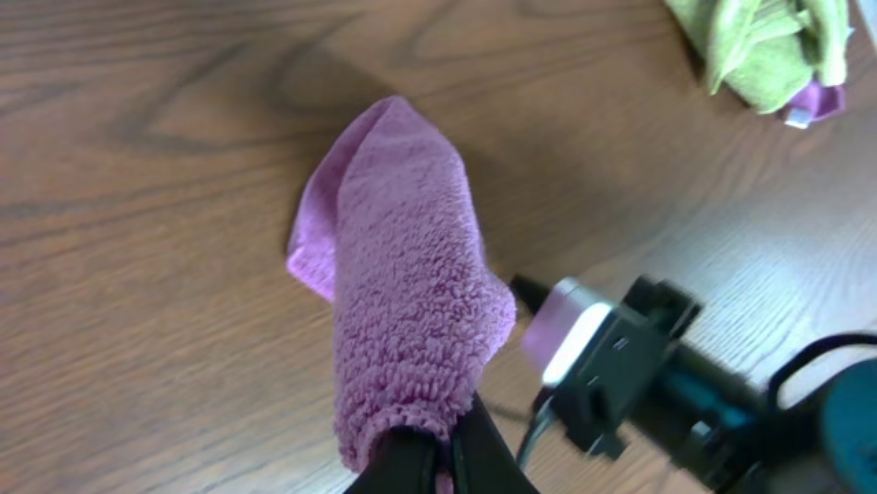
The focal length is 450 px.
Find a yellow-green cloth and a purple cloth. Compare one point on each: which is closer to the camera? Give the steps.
Yellow-green cloth: at (765, 41), depth: about 44.2 cm
Purple cloth: at (817, 98), depth: about 49.6 cm
Depths: 44.2 < 49.6
Closer to the camera: yellow-green cloth
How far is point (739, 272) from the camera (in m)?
0.464
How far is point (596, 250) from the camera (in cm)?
40.1
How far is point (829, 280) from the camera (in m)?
0.519
